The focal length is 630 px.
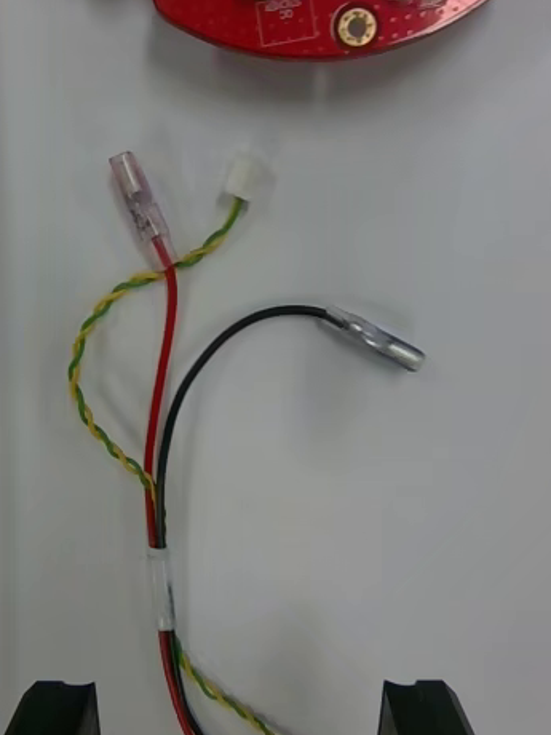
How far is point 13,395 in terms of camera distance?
0.441ft

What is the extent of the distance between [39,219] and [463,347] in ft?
0.300

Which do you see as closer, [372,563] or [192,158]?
[192,158]

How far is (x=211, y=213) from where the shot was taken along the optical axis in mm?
127

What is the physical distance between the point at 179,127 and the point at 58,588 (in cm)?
10.8

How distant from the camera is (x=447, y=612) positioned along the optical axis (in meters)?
0.151

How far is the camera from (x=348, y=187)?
0.416ft

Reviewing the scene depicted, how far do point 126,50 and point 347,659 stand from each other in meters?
0.144

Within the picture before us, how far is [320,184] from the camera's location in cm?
12.7

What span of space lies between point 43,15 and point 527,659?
7.00 inches

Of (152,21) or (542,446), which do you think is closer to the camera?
(152,21)

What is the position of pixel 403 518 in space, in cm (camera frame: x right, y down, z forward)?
(2.9, 3.5, 14.5)

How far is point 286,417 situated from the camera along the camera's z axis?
0.138 meters

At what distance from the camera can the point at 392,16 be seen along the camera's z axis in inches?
4.16

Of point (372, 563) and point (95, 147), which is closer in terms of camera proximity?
point (95, 147)

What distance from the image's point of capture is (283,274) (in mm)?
130

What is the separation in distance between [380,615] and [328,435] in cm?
4.9

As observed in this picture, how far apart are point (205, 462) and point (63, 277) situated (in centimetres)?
5.0

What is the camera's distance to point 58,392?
0.134 meters

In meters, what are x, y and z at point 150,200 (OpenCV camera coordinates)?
(-0.025, -0.033, 0.126)

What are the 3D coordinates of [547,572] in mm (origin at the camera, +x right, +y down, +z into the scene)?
(64, 49, 150)
